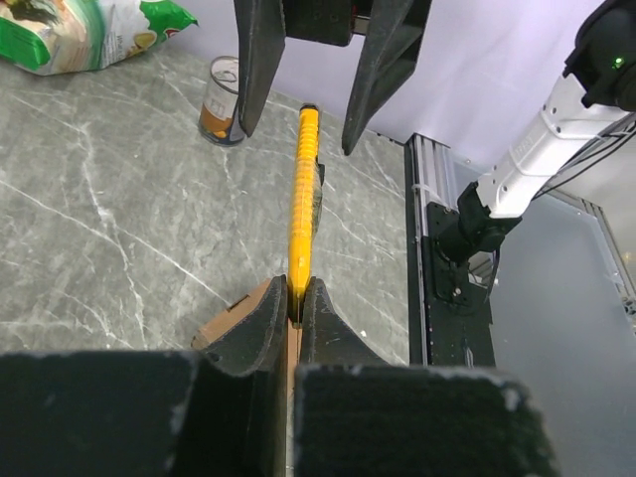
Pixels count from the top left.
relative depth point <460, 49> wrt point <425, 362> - 6 inches
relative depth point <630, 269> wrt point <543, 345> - 10 inches
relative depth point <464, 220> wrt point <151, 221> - 4 inches
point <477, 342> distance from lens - 23 inches
